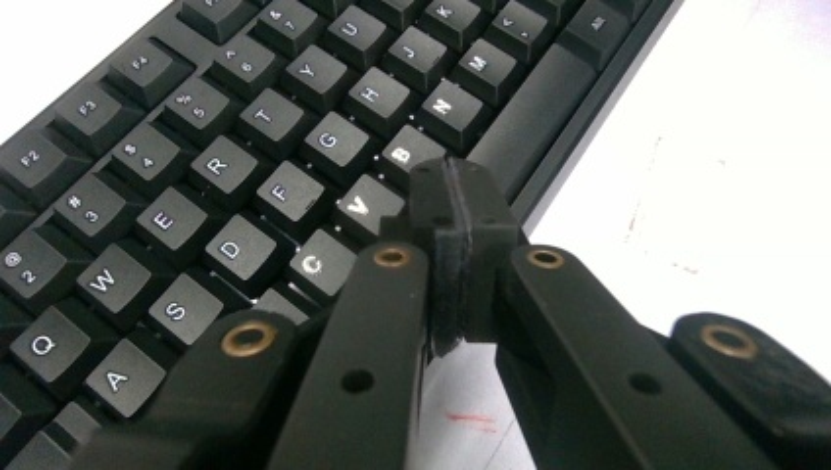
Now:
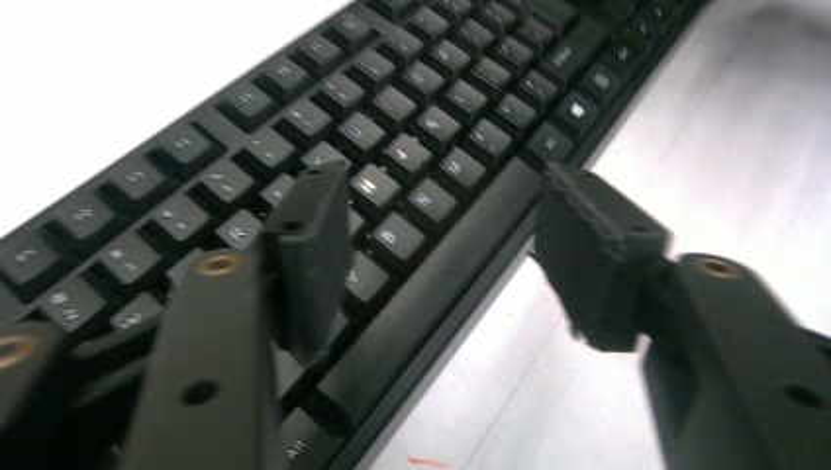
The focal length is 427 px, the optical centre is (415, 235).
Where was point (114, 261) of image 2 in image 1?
[73, 211]
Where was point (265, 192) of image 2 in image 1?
[247, 114]
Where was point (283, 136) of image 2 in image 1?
[261, 42]
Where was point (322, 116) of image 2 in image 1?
[307, 14]
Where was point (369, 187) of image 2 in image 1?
[372, 95]
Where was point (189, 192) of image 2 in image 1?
[154, 122]
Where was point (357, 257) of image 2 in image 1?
[365, 183]
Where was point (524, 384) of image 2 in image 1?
hidden
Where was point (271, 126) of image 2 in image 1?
[245, 32]
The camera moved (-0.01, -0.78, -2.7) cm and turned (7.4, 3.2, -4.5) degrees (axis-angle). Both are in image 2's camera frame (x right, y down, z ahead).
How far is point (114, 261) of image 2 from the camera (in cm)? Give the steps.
Match in image 1: (73, 211)
Lens distortion: small
With the camera's turn undone = (73, 211) rotated by (-7.4, -3.2, 4.5) degrees = (34, 237)
Parallax in x = 34 − 114 = -80 px
Pixels from centre = 34 − 415 = -381 px
Depth = (focal length × move right − pixels from centre × move ahead) / parallax = (427 × (-0.01) − (-381) × (-2.7)) / (-80) = (-4.27 − 1028.7) / (-80) = -1032.97 / (-80) = 12.9 cm
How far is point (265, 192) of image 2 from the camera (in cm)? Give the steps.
Match in image 1: (247, 114)
Lens distortion: small
With the camera's turn undone = (247, 114) rotated by (-7.4, -3.2, 4.5) degrees = (232, 156)
Parallax in y = 156 − 192 = -36 px
Pixels from centre = 156 − 235 = -79 px
Depth = (focal length × move down − pixels from centre × move ahead) / parallax = (427 × (-0.78) − (-79) × (-2.7)) / (-36) = (-333.06 − 213.3) / (-36) = -546.36 / (-36) = 15.2 cm
